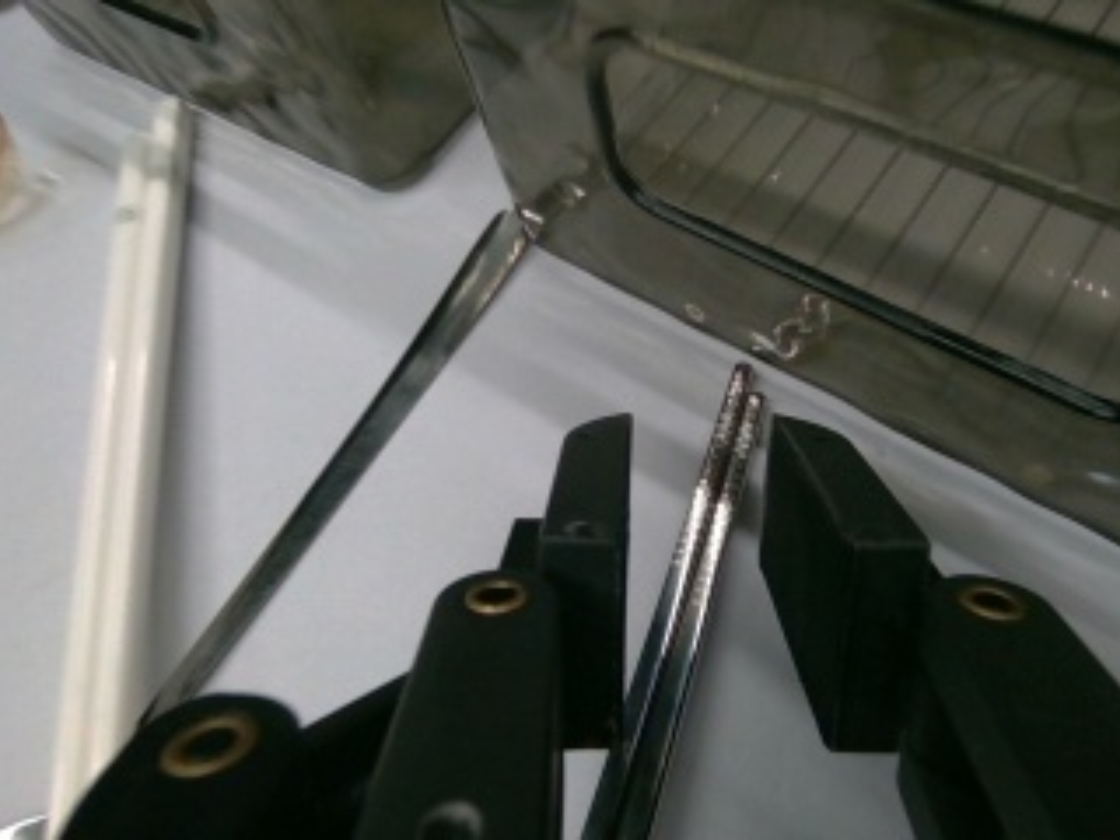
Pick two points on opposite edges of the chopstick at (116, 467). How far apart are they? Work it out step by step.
Actual size ≈ 1.3 cm
Edge pixels: (89, 464), (158, 472)
Size in the image = sqrt((158 - 89)^2 + (472 - 464)^2) = 69 px
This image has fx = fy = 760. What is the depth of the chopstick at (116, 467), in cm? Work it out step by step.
Distance from the camera = focal length * actual size / size in the image = 760 * 1.3 / 69 = 14.3 cm
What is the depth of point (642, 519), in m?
0.133
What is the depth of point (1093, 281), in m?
0.083
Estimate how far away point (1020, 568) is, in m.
0.121
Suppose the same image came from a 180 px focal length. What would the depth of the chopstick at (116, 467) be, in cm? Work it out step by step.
Distance from the camera = focal length * actual size / size in the image = 180 * 1.3 / 69 = 3.4 cm
